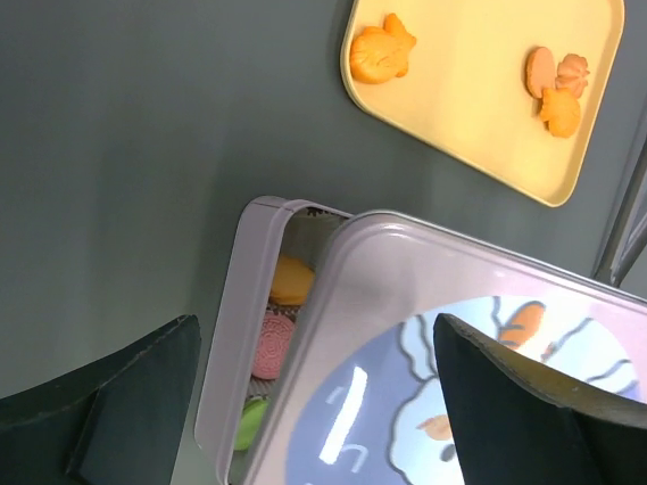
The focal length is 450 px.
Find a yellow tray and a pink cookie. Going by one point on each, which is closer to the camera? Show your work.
Yellow tray: at (462, 99), depth ≈ 36.5 cm
Pink cookie: at (278, 329), depth ≈ 28.6 cm
Compare the depths: 28.6 < 36.5
Closer: pink cookie
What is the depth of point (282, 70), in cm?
28.5
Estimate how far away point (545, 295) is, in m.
0.168
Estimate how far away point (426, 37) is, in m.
0.335
